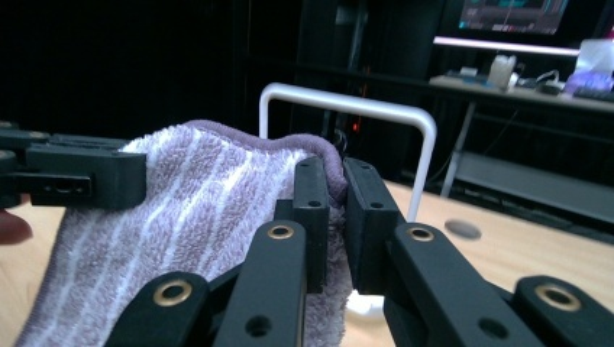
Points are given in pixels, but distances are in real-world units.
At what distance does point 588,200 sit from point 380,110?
1650mm

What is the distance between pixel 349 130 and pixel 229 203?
212.7 centimetres

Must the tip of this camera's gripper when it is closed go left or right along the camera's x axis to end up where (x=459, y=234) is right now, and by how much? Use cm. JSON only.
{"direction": "right", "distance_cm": 20.6}

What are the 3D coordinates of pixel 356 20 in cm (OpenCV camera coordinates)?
(32.1, -96.8, 199.1)

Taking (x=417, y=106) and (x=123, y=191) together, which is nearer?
(x=123, y=191)

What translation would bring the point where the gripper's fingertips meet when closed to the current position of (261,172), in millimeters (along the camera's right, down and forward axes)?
(-25, -7, 0)

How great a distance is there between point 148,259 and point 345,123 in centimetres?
208.7

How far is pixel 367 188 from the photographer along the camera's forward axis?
0.282 ft

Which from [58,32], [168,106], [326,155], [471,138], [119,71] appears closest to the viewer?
[326,155]

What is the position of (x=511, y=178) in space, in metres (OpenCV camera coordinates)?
(1.001, 0.026, 1.525)

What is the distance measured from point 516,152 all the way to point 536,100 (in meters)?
0.964

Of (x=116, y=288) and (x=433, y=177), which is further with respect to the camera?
(x=433, y=177)

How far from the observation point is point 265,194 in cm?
10.4

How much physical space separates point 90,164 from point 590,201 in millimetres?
1853

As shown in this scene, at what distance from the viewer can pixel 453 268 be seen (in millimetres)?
59

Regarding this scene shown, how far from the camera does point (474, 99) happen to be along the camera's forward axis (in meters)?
1.015

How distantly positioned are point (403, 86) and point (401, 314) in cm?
115.6

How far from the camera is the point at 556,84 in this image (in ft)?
4.245

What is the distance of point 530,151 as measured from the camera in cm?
172.8

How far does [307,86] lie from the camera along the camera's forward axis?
158.6 centimetres

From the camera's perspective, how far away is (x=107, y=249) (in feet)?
0.419

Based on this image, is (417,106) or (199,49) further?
(417,106)

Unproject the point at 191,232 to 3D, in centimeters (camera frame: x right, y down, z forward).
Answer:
(-3.7, 1.9, 10.3)

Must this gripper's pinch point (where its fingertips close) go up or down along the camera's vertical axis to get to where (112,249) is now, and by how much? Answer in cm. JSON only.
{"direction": "down", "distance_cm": 2.5}

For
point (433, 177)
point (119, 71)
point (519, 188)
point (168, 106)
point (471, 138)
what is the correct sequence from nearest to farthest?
point (119, 71)
point (168, 106)
point (519, 188)
point (471, 138)
point (433, 177)

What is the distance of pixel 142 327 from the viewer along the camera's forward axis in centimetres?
4.6

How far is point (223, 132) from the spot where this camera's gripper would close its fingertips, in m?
0.051
